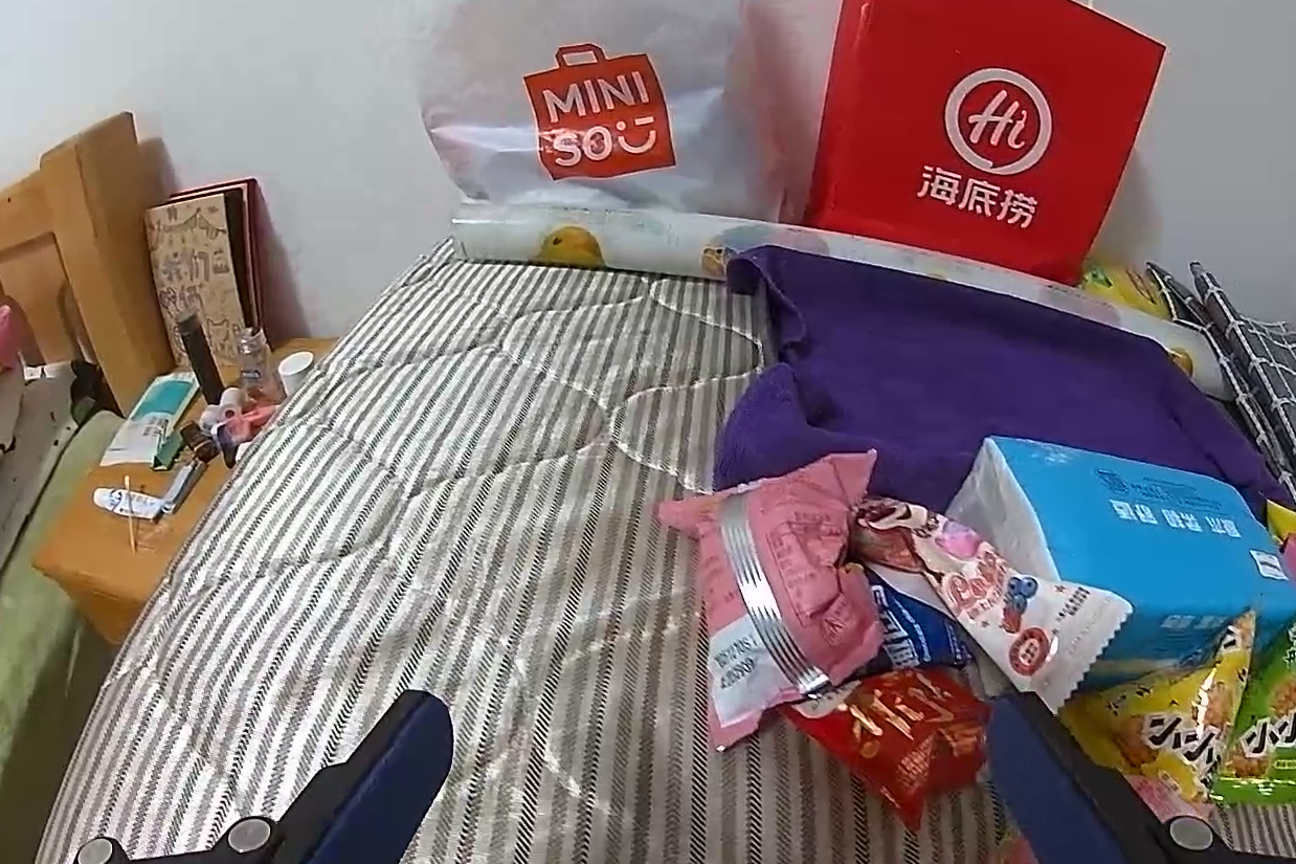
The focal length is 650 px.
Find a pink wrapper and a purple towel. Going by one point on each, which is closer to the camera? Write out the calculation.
Pink wrapper: at (784, 581), depth ≈ 17.9 cm
Purple towel: at (962, 371), depth ≈ 37.6 cm
Compare the depths: 17.9 < 37.6
Closer: pink wrapper
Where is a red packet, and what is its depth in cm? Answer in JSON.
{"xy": [901, 727], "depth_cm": 16.5}
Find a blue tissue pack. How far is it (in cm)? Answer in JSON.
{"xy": [1130, 549], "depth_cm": 19.0}
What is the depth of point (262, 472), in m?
0.239
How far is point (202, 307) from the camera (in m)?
0.524
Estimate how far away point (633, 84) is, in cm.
34.3
